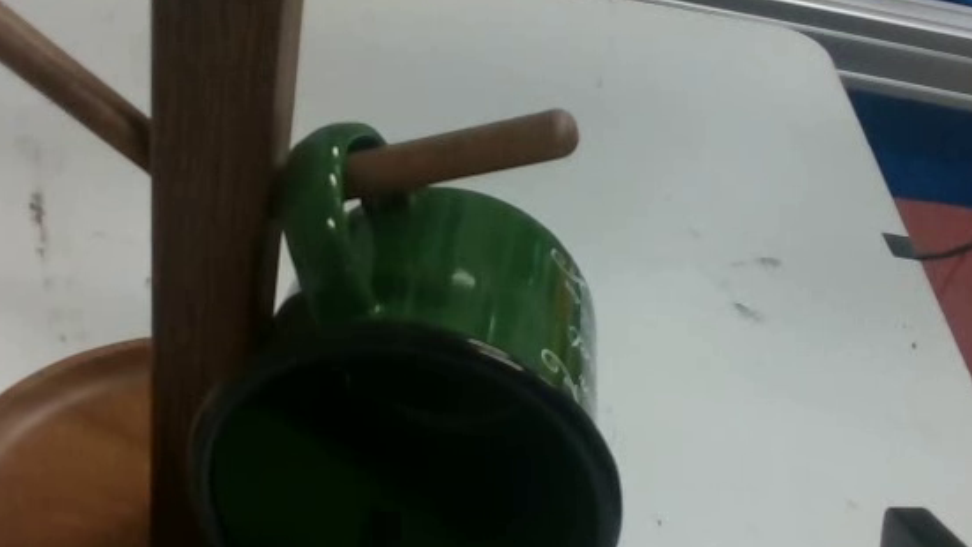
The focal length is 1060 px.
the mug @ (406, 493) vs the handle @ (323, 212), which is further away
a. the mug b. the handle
a
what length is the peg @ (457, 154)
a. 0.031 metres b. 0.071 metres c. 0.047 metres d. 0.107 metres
c
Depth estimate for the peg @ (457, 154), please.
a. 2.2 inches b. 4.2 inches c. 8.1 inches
c
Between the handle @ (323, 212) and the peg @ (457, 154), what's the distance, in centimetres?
2.8 centimetres
